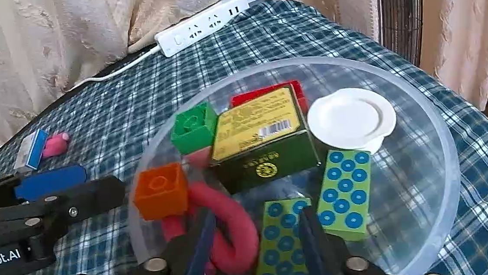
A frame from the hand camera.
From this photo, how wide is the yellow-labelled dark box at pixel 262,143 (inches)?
2.5 in
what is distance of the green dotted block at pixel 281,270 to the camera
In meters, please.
0.131 m
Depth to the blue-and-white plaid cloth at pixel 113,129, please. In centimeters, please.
32.0 cm
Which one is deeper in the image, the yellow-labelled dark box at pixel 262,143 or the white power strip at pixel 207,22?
The white power strip
